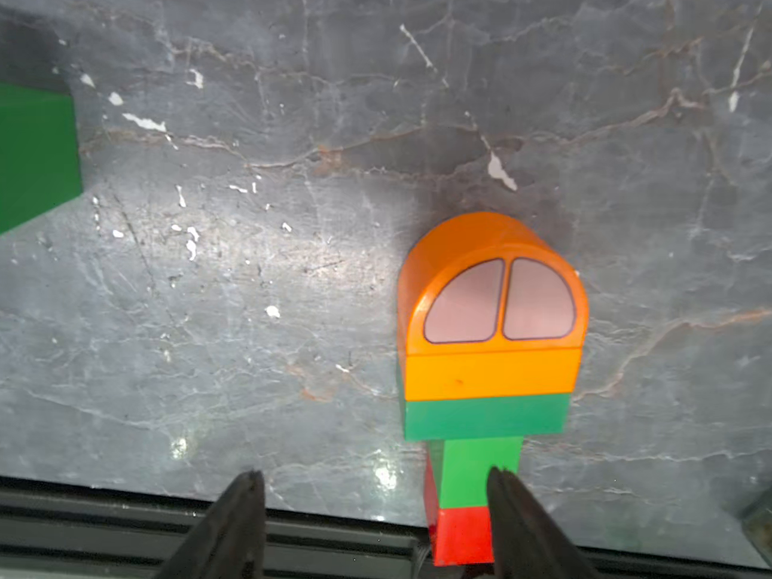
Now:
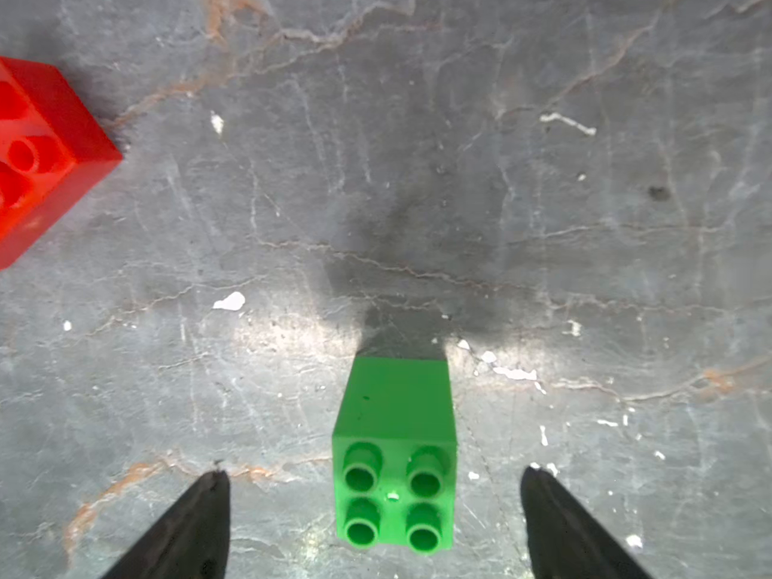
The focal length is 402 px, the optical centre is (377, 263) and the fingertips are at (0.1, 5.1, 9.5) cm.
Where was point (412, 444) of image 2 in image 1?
out of view
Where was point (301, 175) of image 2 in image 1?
out of view
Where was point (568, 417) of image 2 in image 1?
[202, 178]
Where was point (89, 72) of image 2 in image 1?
out of view
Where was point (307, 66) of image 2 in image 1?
out of view
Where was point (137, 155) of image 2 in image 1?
out of view
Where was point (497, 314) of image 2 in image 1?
[118, 48]
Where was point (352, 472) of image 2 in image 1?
out of view
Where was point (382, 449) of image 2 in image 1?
out of view
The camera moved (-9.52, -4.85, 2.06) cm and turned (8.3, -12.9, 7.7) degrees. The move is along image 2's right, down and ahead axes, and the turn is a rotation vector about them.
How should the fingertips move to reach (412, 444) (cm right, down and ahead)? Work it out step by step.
Match in image 1: out of view, so can't triangulate
Depth: about 10.0 cm
Right of the camera: about 0.9 cm
Down from the camera: about 4.2 cm
Offset = (right, down, depth) - fingertips = (0.9, 4.2, 10.0) - (0.1, 5.1, 9.5) = (0.8, -0.9, 0.5) cm
If I closed now, would that point be between the fingertips? maybe
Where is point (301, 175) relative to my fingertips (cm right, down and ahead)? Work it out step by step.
Match in image 1: out of view, so can't triangulate
Depth: about 12.3 cm
Right of the camera: about -2.3 cm
Down from the camera: about -2.5 cm
Offset = (right, down, depth) - fingertips = (-2.3, -2.5, 12.3) - (0.1, 5.1, 9.5) = (-2.4, -7.6, 2.8) cm
If I closed now, would that point be between the fingertips? no
